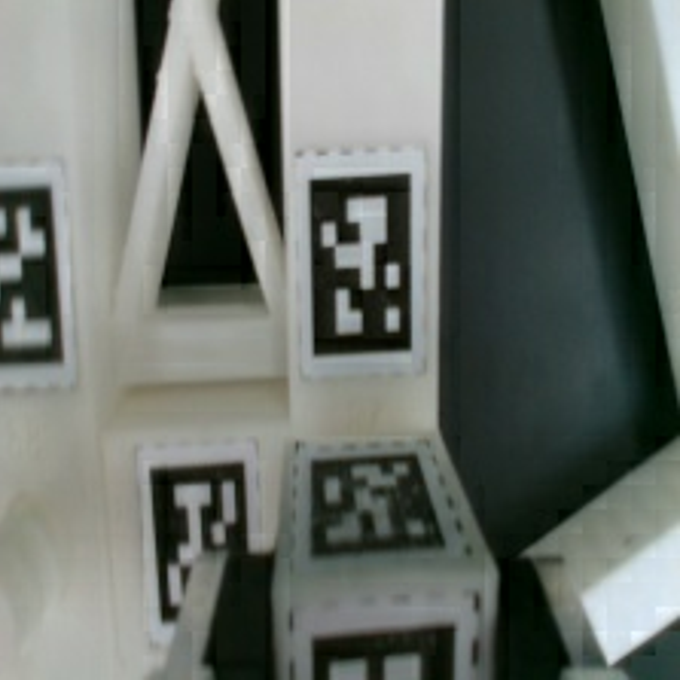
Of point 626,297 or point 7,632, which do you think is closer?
point 7,632

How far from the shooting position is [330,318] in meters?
0.094

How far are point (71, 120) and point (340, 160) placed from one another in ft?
0.167

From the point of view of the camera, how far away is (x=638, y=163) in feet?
0.561

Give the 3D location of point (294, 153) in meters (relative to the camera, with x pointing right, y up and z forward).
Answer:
(-0.009, 0.020, 0.090)

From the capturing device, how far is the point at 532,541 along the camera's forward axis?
0.668 feet

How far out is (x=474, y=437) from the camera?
0.199 m

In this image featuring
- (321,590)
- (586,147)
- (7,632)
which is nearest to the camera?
(321,590)

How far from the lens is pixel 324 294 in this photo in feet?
0.305

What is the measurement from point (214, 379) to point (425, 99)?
0.178ft

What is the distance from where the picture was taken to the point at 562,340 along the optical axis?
0.194m

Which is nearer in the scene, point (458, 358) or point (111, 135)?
point (111, 135)

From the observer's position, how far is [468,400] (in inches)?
7.74

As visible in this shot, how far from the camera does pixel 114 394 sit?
10.2 centimetres

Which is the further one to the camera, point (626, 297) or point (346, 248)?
point (626, 297)

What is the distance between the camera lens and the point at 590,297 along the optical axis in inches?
7.54

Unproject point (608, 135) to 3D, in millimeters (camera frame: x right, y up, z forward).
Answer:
(103, 44, 184)

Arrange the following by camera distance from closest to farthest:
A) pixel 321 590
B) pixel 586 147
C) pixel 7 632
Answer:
pixel 321 590 → pixel 7 632 → pixel 586 147

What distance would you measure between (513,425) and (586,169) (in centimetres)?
6.3

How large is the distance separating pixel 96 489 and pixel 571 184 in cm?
17.2

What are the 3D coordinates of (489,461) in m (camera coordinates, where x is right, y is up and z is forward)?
(0.062, -0.028, 0.200)

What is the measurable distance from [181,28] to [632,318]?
0.179m

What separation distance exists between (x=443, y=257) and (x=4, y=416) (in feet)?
0.475
